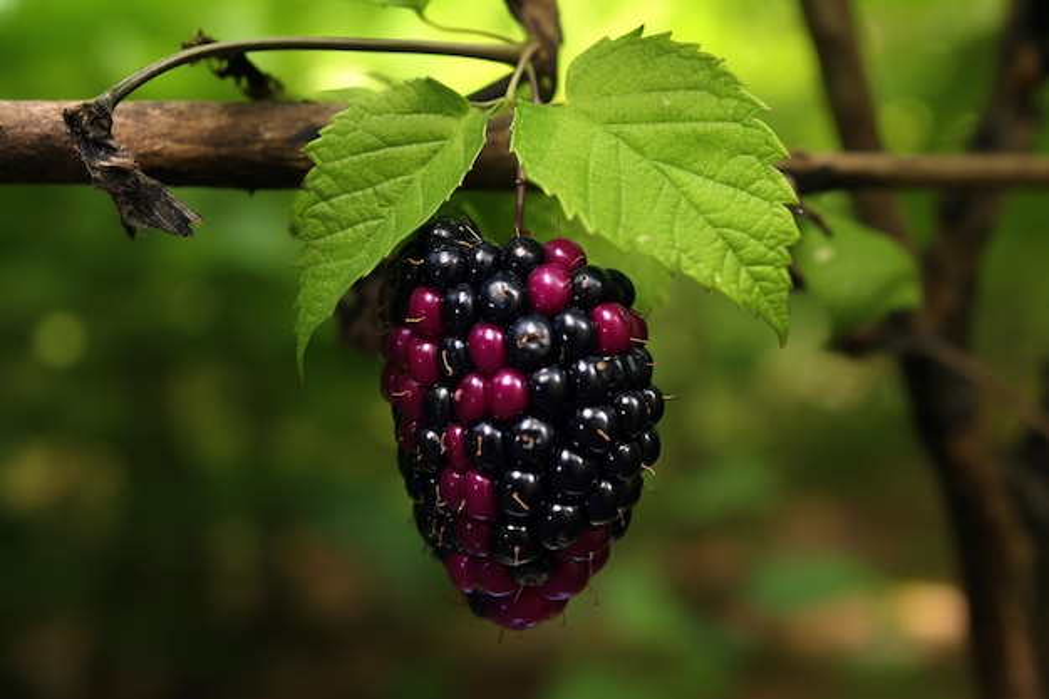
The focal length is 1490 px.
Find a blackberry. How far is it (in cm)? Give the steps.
Location: (518, 413)
Endpoints: (491, 242), (545, 617)
Apparent span = sqrt((545 - 491)^2 + (617 - 242)^2) = 379 px
Actual span ≈ 3.0 cm
Depth = focal length * actual span / apparent span = 1490 * 3.0 / 379 = 11.8 cm
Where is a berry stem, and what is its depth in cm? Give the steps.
Location: (314, 44)
Endpoints: (96, 98), (532, 44)
Apparent span = sqrt((532 - 96)^2 + (98 - 44)^2) = 439 px
Actual span ≈ 3.7 cm
Depth = focal length * actual span / apparent span = 1490 * 3.7 / 439 = 12.6 cm
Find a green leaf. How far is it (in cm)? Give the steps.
Location: (669, 166)
Endpoints: (568, 76), (790, 280)
Apparent span = sqrt((790 - 568)^2 + (280 - 76)^2) = 301 px
Actual span ≈ 2.3 cm
Depth = focal length * actual span / apparent span = 1490 * 2.3 / 301 = 11.4 cm
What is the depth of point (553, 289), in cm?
11.5
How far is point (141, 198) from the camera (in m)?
0.12
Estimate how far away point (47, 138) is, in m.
0.12
